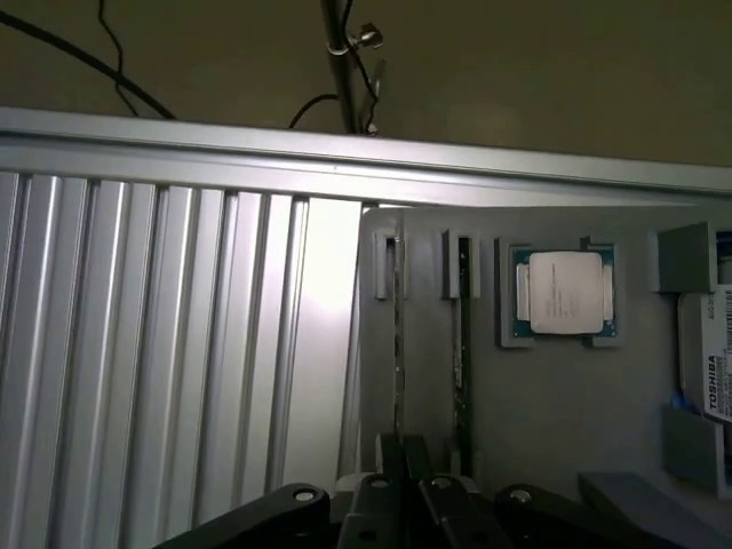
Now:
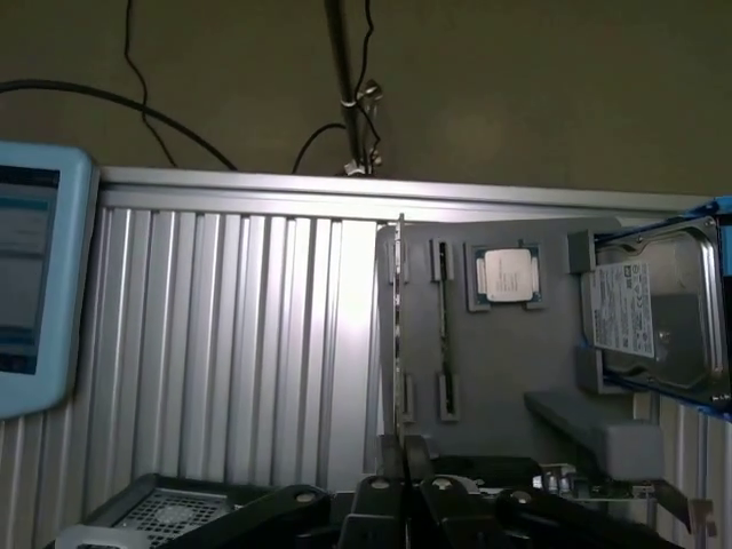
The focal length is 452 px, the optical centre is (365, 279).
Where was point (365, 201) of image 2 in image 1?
[346, 171]
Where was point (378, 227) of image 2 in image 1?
[363, 209]
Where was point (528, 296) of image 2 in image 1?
[597, 328]
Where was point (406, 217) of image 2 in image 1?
[408, 199]
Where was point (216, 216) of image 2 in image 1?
[119, 185]
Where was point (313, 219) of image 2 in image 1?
[267, 194]
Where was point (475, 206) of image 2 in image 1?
[514, 183]
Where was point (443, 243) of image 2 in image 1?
[464, 238]
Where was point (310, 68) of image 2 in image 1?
[307, 37]
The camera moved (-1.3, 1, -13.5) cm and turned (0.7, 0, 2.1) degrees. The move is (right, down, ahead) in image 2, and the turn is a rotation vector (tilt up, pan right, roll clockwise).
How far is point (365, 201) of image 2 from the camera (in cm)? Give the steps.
Match in image 1: (346, 171)
Lens distortion: small
Without the rotation = (346, 171) rotated by (-0.7, 0, -2.1) degrees = (342, 178)
Parallax in x = 342 - 365 = -23 px
Pixels from centre = 342 - 365 = -23 px
Depth = (focal length * move right - pixels from centre * move ahead) / parallax = (452 * (-1.3) - (-23) * (-13.5)) / (-23) = (-587.6 - 310.5) / (-23) = -898.1 / (-23) = 39.0 cm
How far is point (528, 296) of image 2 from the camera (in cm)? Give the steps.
Match in image 1: (597, 328)
Lens distortion: small
Without the rotation = (597, 328) rotated by (-0.7, 0, -2.1) degrees = (599, 325)
Parallax in x = 599 - 528 = 71 px
Pixels from centre = 599 - 365 = 234 px
Depth = (focal length * move right - pixels from centre * move ahead) / parallax = (452 * (-1.3) - 234 * (-13.5)) / 71 = (-587.6 - (-3159)) / 71 = 2571.4 / 71 = 36.2 cm
